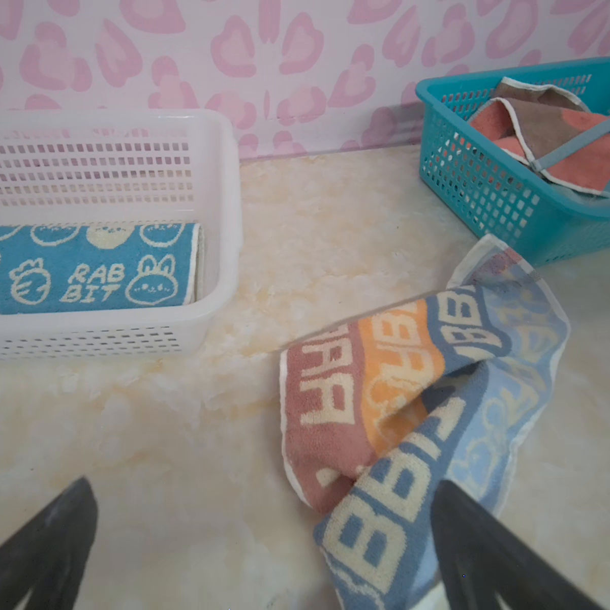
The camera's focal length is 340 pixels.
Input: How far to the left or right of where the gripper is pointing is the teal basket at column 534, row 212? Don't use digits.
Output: Twenty-six centimetres right.
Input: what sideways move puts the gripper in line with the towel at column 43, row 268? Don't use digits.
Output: Twenty-one centimetres left.
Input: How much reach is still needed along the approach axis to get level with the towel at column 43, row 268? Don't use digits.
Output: Twenty-six centimetres.
